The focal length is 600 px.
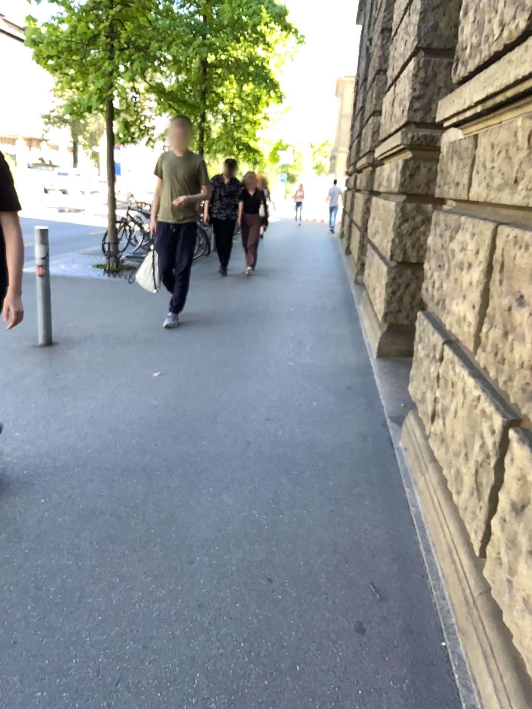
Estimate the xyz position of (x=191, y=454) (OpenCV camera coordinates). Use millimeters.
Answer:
(-387, 519, 3039)

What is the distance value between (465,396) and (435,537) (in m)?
0.61

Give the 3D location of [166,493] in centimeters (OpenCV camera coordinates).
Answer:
(-45, 63, 265)

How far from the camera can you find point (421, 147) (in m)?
4.34

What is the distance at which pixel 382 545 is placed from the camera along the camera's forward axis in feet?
7.70

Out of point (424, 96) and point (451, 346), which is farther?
point (424, 96)

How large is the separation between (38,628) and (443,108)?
2501 millimetres

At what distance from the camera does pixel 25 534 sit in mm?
2297

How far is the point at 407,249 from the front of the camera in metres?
4.61

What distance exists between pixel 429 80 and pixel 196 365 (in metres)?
2.63

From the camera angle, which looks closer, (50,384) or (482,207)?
(482,207)

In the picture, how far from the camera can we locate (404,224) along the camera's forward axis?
15.4ft

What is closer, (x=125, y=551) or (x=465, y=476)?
(x=465, y=476)

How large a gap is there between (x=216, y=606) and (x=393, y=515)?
0.94 meters

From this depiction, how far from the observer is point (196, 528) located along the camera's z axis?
2.39 metres

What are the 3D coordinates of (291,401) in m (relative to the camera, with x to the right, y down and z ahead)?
(0.15, 0.32, 3.83)

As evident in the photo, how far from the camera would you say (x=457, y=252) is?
7.66 ft

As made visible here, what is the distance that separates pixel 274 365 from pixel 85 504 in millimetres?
2271

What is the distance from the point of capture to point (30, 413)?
346 cm

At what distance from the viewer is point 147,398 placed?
378 centimetres

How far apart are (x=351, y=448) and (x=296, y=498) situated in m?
0.63

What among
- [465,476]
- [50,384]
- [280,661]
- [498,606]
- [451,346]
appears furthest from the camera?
[50,384]

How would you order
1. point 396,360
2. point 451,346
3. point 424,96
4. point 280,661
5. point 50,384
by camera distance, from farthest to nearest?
point 396,360 → point 424,96 → point 50,384 → point 451,346 → point 280,661
